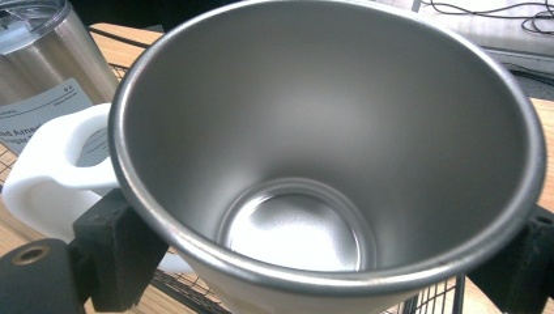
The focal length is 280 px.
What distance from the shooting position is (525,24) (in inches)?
58.86

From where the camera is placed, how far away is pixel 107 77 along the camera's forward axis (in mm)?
202

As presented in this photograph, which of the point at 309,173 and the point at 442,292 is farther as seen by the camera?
the point at 442,292

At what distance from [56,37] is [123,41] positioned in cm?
36.3

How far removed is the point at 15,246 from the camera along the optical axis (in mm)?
256

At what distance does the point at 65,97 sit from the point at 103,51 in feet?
1.157

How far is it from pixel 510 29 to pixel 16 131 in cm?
202.4

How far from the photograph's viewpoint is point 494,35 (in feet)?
4.808

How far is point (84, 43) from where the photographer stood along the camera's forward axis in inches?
7.15

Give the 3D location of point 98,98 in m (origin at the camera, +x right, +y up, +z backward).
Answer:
(-0.123, 0.041, -0.195)

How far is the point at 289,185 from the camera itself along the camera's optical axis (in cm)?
14.1

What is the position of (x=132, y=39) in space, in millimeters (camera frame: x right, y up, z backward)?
(-243, 200, -477)

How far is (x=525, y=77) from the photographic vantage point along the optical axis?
4.215 ft

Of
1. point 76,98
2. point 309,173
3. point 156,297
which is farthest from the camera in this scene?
point 156,297

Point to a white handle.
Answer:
[37,173]

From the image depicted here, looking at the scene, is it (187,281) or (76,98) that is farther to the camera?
(187,281)

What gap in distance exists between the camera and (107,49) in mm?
467

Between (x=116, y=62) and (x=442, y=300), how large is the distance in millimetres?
502
